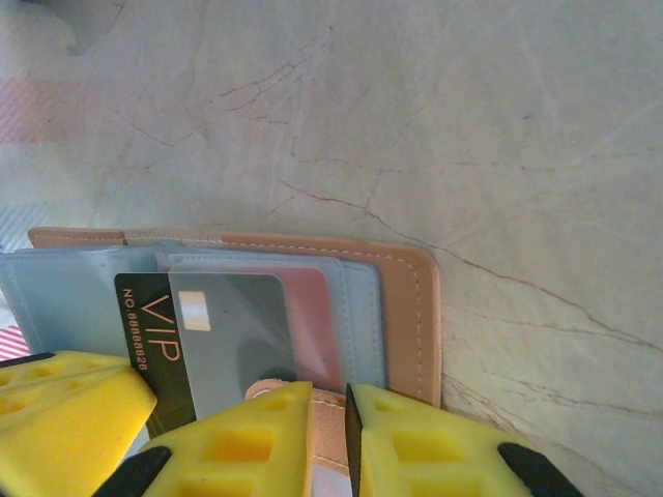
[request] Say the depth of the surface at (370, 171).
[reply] It's about 82 millimetres away.
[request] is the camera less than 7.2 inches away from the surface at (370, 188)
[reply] Yes.
